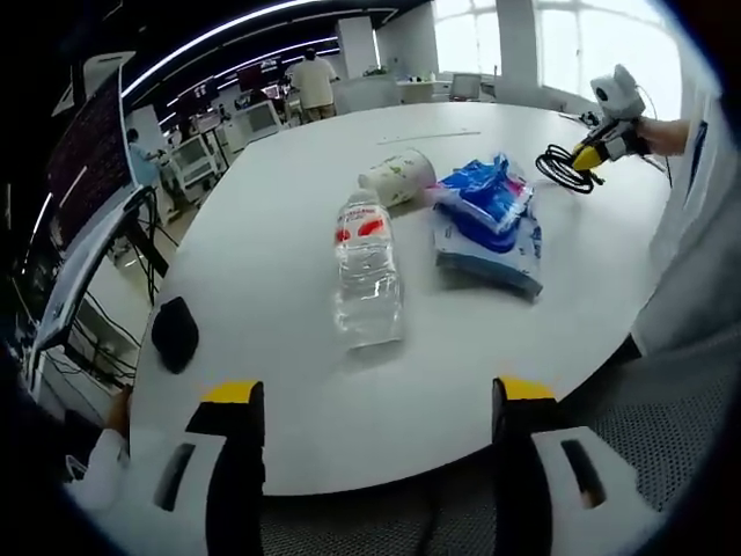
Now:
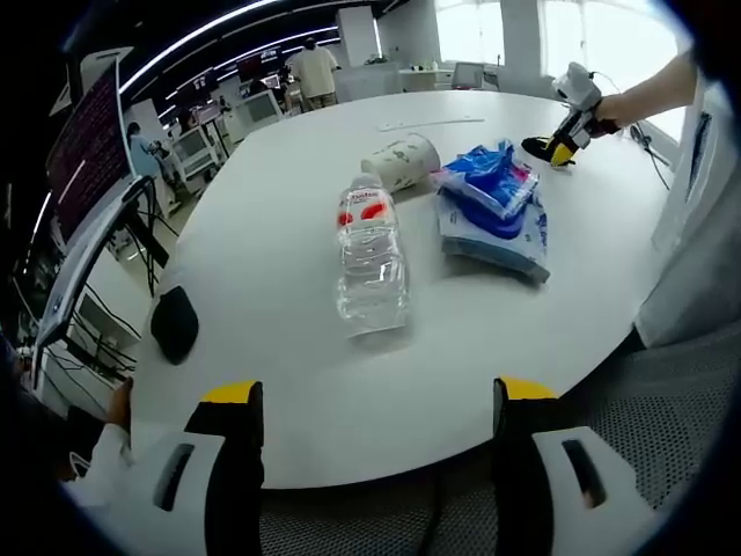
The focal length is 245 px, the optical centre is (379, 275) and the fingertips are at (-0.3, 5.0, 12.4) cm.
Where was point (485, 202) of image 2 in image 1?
[479, 217]
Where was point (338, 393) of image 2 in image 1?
[335, 402]
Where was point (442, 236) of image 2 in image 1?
[437, 251]
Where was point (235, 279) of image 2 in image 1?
[235, 291]
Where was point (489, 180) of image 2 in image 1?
[483, 194]
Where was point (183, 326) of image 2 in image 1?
[183, 335]
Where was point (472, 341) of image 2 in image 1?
[466, 352]
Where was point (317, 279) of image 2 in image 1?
[315, 292]
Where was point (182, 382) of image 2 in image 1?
[182, 390]
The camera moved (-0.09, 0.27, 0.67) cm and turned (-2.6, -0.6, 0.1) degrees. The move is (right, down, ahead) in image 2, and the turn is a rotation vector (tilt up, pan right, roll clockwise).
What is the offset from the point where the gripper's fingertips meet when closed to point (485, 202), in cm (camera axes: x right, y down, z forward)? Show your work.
Same point in image 1: (479, 217)
Lens distortion: small
With the camera's turn undone = (479, 217) rotated by (2.6, 0.6, -0.1) degrees = (483, 205)
Disparity in y = 205 - 202 = 3 px, too small to triangulate
Depth ≈ 22.3 cm
Right of the camera ≈ 10.7 cm
Down from the camera ≈ -7.3 cm
From the fingertips = (right, down, depth) - fingertips = (10.7, -7.3, 22.3) - (-0.3, 5.0, 12.4) = (11.0, -12.3, 9.9) cm
Between the fingers? no
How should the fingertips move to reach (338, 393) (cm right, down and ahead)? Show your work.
Same point in image 1: (335, 402)
Lens distortion: too large to triangulate
Depth ≈ 15.6 cm
Right of the camera ≈ -2.8 cm
Down from the camera ≈ 8.3 cm
From the fingertips = (right, down, depth) - fingertips = (-2.8, 8.3, 15.6) - (-0.3, 5.0, 12.4) = (-2.5, 3.3, 3.2) cm
Between the fingers? no
